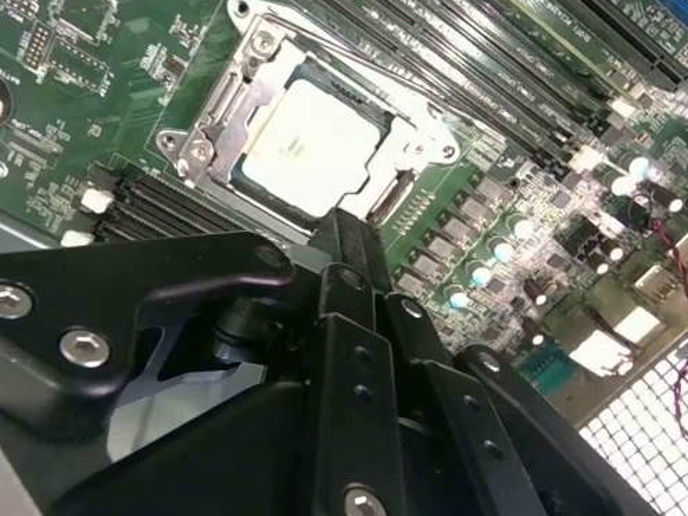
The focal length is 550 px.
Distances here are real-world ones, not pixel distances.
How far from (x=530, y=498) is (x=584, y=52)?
18.4 centimetres

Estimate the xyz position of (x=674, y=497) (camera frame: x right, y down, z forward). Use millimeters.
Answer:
(120, 87, 204)

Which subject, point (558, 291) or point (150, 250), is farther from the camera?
point (558, 291)

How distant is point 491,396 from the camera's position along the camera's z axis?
0.109 meters

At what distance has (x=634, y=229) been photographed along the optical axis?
23.3cm

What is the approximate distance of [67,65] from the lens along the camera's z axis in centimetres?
19.7

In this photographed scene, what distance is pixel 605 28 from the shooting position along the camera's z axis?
20.5cm

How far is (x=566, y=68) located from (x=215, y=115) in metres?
0.132

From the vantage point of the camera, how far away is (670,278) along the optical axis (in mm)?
243

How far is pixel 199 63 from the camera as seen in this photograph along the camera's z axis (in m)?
0.201

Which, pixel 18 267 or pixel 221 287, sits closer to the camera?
pixel 18 267

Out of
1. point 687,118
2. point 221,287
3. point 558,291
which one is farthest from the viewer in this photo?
point 558,291

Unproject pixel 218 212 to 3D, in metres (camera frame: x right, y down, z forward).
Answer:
(-0.053, -0.019, 0.229)

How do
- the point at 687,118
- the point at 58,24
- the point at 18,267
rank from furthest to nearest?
the point at 687,118 > the point at 58,24 > the point at 18,267

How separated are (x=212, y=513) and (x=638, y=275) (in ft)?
0.763

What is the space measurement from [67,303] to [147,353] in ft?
0.069

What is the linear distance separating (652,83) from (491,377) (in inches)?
6.48

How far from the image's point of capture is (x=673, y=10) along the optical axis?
0.206 metres

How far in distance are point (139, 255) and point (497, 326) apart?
21.1 cm

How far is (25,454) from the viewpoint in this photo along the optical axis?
6.3 cm

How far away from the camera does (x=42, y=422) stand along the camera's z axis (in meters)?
0.065

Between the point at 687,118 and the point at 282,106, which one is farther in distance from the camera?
the point at 687,118

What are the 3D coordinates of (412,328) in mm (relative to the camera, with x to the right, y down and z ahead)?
(15, 15, 119)
